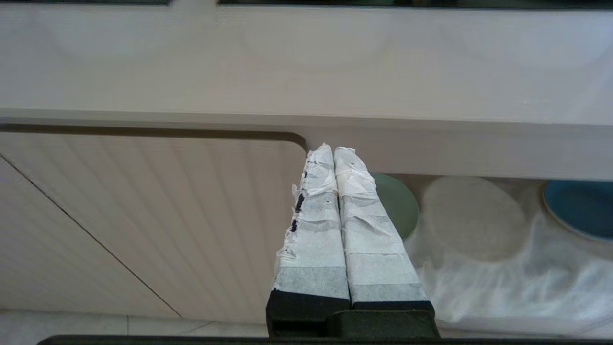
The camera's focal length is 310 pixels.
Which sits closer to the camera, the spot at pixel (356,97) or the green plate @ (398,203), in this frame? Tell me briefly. The spot at pixel (356,97), it seems.
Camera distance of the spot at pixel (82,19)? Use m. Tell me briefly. Looks like 0.47 metres.
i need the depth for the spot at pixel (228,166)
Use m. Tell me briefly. I'd say 0.38 metres.
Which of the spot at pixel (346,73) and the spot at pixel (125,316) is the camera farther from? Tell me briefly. That would be the spot at pixel (125,316).
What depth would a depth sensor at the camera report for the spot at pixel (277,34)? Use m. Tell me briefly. It's roughly 0.44 metres from the lens.
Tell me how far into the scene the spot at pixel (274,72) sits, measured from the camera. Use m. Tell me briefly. 0.38 metres.
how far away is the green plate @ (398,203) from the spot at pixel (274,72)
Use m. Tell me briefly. roughly 0.51 metres
